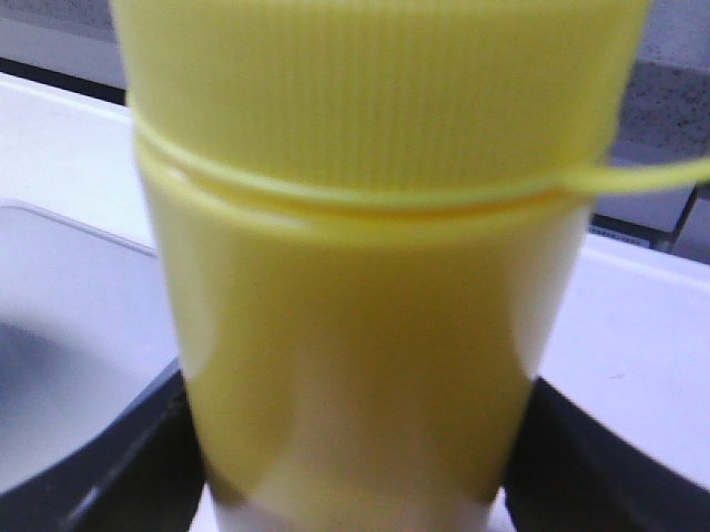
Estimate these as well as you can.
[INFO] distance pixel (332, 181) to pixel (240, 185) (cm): 1.0
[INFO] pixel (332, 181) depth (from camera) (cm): 5.1
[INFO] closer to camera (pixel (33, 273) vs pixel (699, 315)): pixel (33, 273)
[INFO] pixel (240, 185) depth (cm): 5.4
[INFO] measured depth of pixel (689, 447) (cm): 20.0
